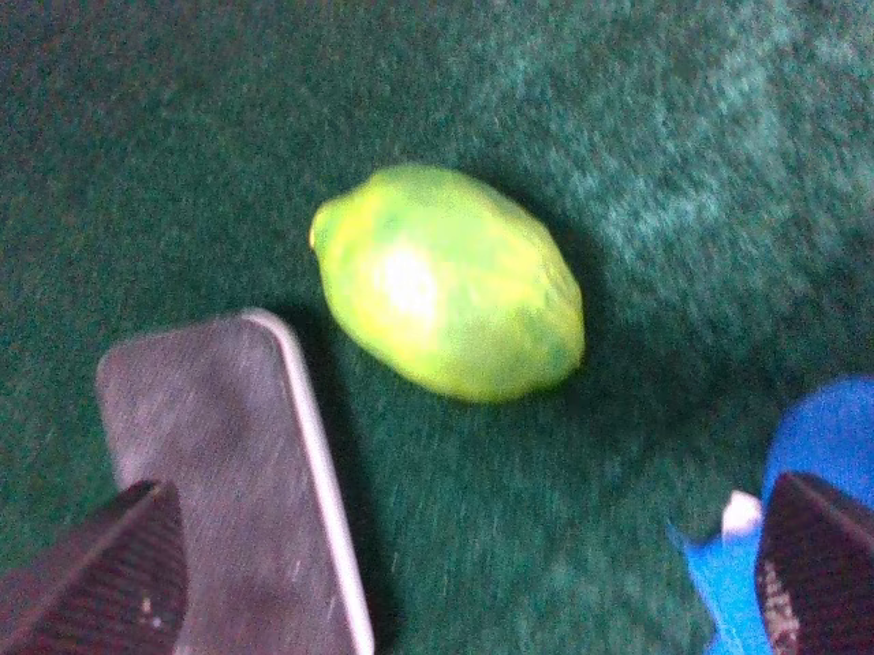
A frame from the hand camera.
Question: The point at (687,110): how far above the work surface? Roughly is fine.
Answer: It's 0 centimeters up.

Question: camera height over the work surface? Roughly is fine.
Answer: It's 28 centimeters up.

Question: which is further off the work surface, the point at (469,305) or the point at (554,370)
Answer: The point at (469,305) is higher.

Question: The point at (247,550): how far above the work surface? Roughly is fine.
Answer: Its height is 3 centimeters.

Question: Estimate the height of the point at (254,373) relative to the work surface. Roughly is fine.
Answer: Its height is 3 centimeters.

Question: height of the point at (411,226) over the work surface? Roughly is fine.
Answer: It's 6 centimeters up.

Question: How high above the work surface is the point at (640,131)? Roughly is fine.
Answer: Its height is 0 centimeters.

